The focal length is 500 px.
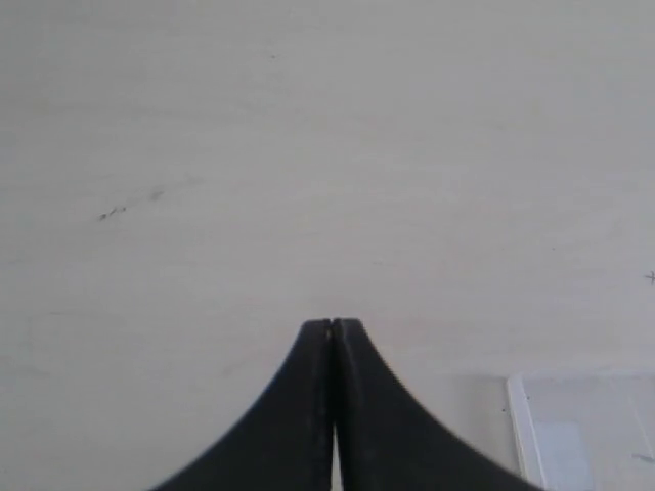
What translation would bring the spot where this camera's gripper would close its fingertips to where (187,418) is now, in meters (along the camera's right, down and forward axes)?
(-0.066, 0.060, 0.117)

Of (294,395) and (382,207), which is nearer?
(294,395)

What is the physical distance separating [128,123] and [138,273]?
10.0cm

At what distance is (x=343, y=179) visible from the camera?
31.3 centimetres

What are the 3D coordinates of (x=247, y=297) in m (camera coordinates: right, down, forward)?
(-0.042, 0.040, 0.269)

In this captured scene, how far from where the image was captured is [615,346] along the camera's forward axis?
28.7 cm

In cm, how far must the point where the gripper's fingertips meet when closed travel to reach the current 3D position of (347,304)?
15.6

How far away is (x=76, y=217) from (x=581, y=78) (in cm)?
36.5

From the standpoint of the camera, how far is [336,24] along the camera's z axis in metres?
0.378

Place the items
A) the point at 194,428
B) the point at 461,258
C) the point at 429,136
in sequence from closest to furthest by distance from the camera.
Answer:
the point at 194,428
the point at 461,258
the point at 429,136

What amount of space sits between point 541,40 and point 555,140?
10.0 cm

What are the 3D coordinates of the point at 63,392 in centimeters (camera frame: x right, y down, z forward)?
(-12.1, 7.8, 23.5)

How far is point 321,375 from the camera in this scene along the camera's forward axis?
8.9 cm

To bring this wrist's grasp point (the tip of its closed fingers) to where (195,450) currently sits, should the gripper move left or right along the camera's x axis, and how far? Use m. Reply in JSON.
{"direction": "left", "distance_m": 0.061}

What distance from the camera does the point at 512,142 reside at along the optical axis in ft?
1.139

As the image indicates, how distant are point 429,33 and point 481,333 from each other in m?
0.233

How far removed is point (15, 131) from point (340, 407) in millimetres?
286

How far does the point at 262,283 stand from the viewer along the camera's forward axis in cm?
27.3

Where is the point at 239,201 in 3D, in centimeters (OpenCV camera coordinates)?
(-5.0, -1.3, 29.5)

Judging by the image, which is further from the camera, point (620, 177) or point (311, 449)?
point (620, 177)

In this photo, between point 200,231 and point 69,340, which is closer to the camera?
point 69,340

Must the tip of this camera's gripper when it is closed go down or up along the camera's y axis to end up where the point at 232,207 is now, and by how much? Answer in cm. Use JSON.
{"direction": "up", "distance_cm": 4.1}

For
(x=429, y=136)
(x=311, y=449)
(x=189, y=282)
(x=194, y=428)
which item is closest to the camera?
(x=311, y=449)

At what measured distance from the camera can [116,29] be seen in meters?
0.344

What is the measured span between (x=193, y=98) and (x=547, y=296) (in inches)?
9.78

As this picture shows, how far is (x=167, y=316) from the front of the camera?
258 mm

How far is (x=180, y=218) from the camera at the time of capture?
28.5 centimetres
